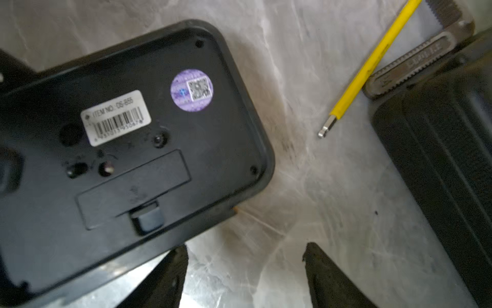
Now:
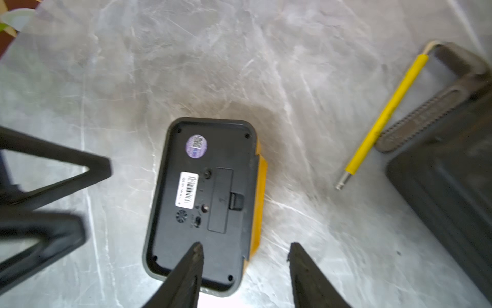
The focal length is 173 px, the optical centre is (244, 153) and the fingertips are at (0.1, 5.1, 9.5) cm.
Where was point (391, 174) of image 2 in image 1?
[377, 123]
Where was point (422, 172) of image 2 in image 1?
[440, 101]
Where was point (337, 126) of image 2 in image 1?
[324, 59]
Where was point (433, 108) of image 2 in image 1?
[425, 53]
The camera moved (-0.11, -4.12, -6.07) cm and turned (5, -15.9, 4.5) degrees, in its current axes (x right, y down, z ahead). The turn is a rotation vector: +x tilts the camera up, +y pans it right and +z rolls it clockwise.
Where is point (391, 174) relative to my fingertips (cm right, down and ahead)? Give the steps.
Same point in image 1: (377, 123)
Lens distortion: small
Corrected for the turn = (377, 123) rotated by (-5, 15.9, -4.5) degrees = (470, 116)
Disparity in x = 470 − 391 = 79 px
Pixels from centre = 470 − 244 = 226 px
Depth = (focal length × move right − pixels from centre × move ahead) / disparity = (173 × (-0.11) − 226 × (-6.07)) / 79 = (-19.03 − (-1371.82)) / 79 = 1352.79 / 79 = 17.1 cm
Right of the camera = (x − centre x) × depth / focal length = (391 − 244) × 17.1 / 173 = 14.5 cm
Down from the camera = (y − centre y) × depth / focal length = (174 − 153) × 17.1 / 173 = 2.1 cm
From the fingertips = (right, down, depth) − fingertips = (14.5, 2.1, 17.1) − (0.1, 5.1, 9.5) = (14.4, -3.0, 7.6) cm
Between the fingers? no
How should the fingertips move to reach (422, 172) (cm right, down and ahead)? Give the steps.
Same point in image 1: (440, 101)
Lens distortion: small
Corrected for the turn = (440, 101) rotated by (-5, 15.9, -4.5) degrees = (585, 71)
Disparity in x = 585 − 422 = 163 px
Pixels from centre = 585 − 244 = 341 px
Depth = (focal length × move right − pixels from centre × move ahead) / disparity = (173 × (-0.11) − 341 × (-6.07)) / 163 = (-19.03 − (-2069.87)) / 163 = 2050.84 / 163 = 12.6 cm
Right of the camera = (x − centre x) × depth / focal length = (422 − 244) × 12.6 / 173 = 13.0 cm
Down from the camera = (y − centre y) × depth / focal length = (172 − 153) × 12.6 / 173 = 1.4 cm
From the fingertips = (right, down, depth) − fingertips = (13.0, 1.4, 12.6) − (0.1, 5.1, 9.5) = (12.9, -3.7, 3.1) cm
Between the fingers? no
